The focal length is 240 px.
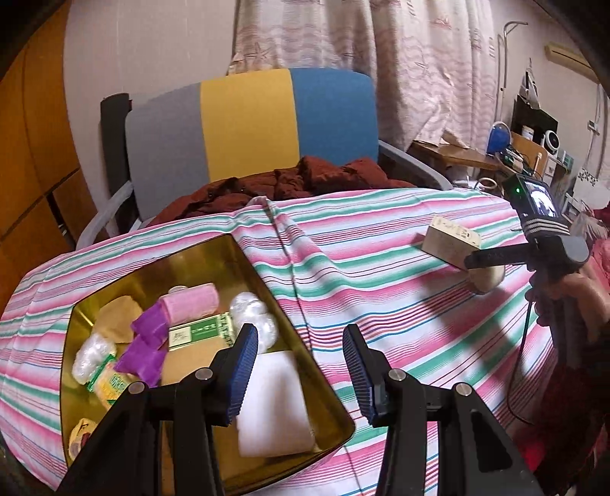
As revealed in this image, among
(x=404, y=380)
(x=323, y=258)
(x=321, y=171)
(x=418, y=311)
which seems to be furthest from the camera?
(x=321, y=171)

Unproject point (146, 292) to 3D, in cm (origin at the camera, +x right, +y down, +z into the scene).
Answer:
(-21.8, 3.7, 28.2)

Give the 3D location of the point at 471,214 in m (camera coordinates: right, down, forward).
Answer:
(0.416, -0.126, 0.447)

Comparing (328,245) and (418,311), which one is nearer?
(418,311)

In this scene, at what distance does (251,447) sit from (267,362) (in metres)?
0.080

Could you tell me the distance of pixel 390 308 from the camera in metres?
0.271

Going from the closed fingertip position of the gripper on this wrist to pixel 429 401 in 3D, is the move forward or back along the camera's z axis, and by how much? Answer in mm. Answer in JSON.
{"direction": "back", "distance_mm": 70}

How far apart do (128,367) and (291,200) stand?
422mm

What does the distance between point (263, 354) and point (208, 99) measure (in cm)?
97.0

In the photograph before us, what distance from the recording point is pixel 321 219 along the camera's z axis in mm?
420

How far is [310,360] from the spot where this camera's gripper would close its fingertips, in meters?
0.058

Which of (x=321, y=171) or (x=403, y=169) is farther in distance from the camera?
(x=403, y=169)

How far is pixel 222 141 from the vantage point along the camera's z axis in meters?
0.802

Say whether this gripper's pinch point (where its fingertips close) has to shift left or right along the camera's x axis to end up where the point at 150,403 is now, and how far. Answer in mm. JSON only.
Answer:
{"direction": "left", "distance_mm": 51}

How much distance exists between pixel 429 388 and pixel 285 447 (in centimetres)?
13.5

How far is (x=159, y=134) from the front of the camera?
73.5cm

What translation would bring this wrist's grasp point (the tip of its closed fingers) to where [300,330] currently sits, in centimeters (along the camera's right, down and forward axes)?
(0.1, 3.3, 11.0)

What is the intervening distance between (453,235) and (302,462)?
0.355m

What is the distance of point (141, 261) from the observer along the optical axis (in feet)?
1.171

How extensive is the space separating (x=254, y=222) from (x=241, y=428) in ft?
1.102

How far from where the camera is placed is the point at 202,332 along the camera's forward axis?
0.213 metres

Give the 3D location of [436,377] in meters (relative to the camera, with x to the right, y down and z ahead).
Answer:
(0.143, 0.116, 0.195)

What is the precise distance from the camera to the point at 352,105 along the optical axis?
2.701ft

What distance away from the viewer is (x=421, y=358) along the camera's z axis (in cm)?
21.5

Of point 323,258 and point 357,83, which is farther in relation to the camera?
point 357,83

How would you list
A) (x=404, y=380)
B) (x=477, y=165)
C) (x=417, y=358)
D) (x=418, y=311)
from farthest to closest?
(x=477, y=165), (x=418, y=311), (x=417, y=358), (x=404, y=380)

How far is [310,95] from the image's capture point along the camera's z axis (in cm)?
77.7
